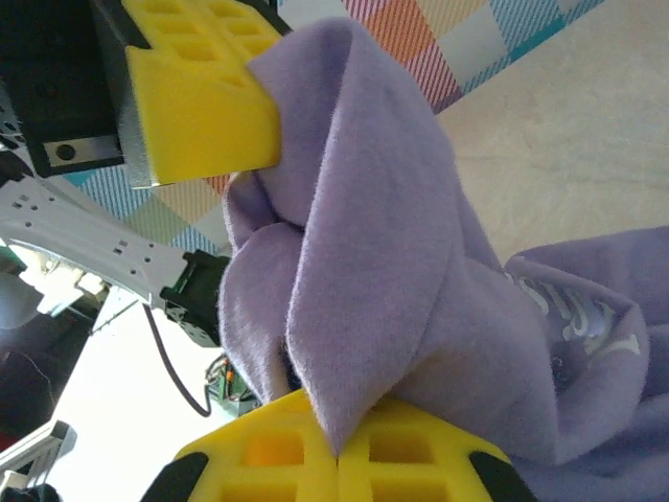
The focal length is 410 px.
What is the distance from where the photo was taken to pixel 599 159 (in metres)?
0.39

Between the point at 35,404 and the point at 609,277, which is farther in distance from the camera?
the point at 35,404

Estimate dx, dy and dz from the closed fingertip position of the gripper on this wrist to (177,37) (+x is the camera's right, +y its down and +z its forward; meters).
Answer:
(-0.040, -0.090, 0.011)

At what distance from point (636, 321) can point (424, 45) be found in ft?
1.75

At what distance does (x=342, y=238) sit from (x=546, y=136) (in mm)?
469

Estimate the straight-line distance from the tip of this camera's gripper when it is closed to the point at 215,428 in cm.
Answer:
44.7

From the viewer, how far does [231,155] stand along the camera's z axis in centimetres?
10.0

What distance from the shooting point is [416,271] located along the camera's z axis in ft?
0.24

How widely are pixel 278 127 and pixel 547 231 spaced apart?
1.156 feet

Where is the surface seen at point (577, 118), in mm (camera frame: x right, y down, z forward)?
(269, -145, 442)

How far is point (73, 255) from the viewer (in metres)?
0.41

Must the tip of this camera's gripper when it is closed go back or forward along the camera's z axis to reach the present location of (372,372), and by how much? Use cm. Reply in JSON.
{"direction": "back", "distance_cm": 2.4}

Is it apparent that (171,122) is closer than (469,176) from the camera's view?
Yes

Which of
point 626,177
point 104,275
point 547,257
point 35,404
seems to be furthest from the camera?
point 35,404

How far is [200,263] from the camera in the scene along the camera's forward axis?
0.44 metres

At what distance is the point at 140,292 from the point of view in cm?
41.4

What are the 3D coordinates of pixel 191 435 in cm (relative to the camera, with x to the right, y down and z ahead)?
(-16.9, 22.4, 50.0)

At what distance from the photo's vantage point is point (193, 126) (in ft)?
0.32

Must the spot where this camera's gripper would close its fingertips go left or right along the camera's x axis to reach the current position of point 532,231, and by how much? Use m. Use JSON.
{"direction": "right", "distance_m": 0.191}

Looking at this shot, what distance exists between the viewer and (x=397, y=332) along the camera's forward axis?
0.07 meters

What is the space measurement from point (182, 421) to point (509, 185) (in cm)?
49.2

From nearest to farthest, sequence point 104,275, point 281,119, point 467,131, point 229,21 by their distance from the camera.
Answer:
point 281,119
point 229,21
point 104,275
point 467,131

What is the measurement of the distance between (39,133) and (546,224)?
0.39 metres

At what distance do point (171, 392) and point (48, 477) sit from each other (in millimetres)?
280

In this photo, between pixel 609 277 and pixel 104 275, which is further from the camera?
pixel 104 275

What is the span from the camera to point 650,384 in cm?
22.0

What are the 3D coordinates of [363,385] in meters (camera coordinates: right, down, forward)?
(0.006, 0.022, 0.068)
